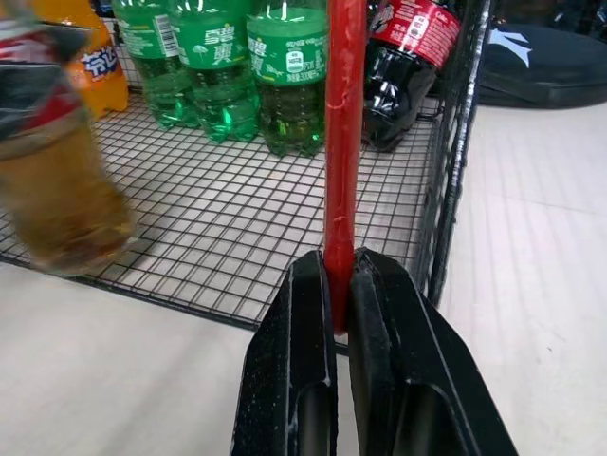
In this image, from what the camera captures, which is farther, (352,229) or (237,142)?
(237,142)

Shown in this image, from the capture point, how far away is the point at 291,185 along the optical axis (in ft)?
0.888

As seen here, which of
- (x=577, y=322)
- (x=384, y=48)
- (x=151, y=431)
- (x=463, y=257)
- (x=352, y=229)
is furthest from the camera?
(x=384, y=48)

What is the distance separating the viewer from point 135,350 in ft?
0.574

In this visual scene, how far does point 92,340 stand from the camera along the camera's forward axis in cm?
18.0

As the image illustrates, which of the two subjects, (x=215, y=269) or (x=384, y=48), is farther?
(x=384, y=48)

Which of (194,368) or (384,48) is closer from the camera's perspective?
(194,368)

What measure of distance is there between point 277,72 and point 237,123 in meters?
0.072

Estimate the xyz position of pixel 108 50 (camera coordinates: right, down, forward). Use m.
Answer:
(-0.179, -0.164, 0.347)

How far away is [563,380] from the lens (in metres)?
0.156

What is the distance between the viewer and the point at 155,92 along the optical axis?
32.2cm

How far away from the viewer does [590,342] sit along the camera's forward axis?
0.169 meters

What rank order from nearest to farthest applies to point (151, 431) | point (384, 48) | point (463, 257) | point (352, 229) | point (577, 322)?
point (352, 229) < point (151, 431) < point (577, 322) < point (463, 257) < point (384, 48)

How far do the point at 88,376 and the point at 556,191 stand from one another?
0.305m

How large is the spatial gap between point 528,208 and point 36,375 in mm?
295

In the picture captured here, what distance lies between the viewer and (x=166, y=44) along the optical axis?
11.55 inches

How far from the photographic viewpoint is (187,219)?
9.61 inches

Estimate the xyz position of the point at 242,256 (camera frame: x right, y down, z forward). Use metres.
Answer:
(-0.033, 0.018, 0.217)

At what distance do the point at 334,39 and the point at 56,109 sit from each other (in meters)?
0.131

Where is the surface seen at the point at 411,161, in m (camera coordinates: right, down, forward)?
(0.088, -0.050, 0.291)

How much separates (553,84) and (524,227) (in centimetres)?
18.8

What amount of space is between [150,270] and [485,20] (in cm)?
19.4

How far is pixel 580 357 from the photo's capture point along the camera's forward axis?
0.164 metres
